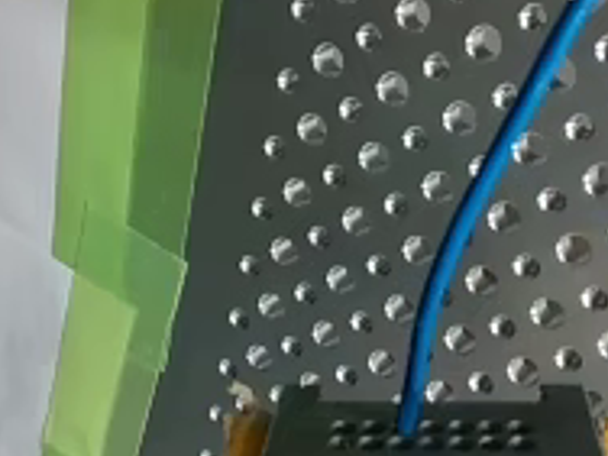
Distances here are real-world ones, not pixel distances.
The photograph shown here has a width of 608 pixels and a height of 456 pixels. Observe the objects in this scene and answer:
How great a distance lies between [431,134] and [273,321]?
8.4 cm

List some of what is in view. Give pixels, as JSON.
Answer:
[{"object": "blue cable", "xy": [486, 192]}]

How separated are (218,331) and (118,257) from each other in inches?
1.66

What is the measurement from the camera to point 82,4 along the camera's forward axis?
302 millimetres

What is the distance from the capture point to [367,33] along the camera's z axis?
257mm

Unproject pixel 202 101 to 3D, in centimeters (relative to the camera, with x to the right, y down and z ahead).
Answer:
(-2.9, -3.6, 29.1)

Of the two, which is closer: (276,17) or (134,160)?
(276,17)

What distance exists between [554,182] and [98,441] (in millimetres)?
207

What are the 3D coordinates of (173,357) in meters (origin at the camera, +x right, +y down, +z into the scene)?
(-0.044, 0.044, 0.332)

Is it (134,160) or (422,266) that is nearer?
(422,266)

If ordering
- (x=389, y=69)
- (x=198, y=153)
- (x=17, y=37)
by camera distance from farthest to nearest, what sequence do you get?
(x=17, y=37), (x=198, y=153), (x=389, y=69)

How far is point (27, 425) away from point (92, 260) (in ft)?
0.300

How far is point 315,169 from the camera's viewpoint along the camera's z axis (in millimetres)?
278

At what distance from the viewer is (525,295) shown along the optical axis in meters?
0.257

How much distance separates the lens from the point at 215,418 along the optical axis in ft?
1.089

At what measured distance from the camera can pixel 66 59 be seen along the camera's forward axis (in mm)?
312

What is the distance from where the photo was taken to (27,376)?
0.377 meters

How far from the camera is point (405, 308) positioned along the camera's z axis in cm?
28.0
